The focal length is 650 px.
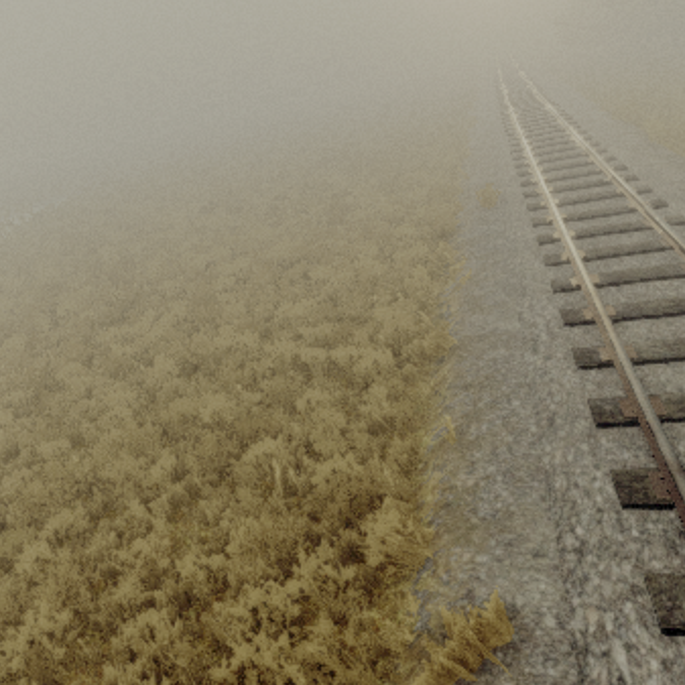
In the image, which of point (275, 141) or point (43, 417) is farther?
point (275, 141)

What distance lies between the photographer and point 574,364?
820 cm

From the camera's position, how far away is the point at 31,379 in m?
11.9

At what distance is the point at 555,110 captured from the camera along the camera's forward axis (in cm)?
2583

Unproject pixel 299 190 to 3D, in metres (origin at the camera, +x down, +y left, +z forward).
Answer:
(-5.97, 1.68, 24.50)

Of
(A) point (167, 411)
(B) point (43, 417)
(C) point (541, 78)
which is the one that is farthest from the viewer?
(C) point (541, 78)

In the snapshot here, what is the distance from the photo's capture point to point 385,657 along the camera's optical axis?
19.2 ft

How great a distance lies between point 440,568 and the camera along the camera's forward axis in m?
6.09

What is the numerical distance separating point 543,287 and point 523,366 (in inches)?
91.0

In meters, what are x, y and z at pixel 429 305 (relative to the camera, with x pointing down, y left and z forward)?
(-0.73, -1.56, 11.99)

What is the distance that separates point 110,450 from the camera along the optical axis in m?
8.94

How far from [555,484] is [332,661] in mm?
2601

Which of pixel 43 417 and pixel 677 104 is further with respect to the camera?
pixel 677 104

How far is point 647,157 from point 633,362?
11.7 metres

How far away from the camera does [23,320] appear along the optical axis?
1676 cm

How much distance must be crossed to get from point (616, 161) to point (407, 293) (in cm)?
804

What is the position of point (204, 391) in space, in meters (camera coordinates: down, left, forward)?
(0.72, 2.22, 10.43)

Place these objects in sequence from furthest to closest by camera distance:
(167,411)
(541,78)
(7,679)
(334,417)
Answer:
(541,78) > (167,411) > (334,417) > (7,679)
